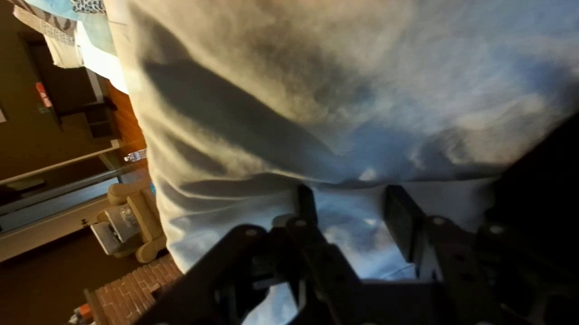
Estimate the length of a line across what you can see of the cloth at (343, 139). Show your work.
Real span ≈ 16.3 cm
Opposite edges: (145, 139), (541, 139)
Span in pixels = 541 - 145 = 396 px
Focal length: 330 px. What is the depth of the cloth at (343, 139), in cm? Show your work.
Depth = focal length × real span / span in pixels = 330 × 16.3 / 396 = 13.6 cm
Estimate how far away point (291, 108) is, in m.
0.132
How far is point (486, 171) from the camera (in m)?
0.151
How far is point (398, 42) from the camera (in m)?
0.109
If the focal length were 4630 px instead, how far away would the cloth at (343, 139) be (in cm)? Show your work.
Depth = focal length × real span / span in pixels = 4630 × 16.3 / 396 = 190.6 cm
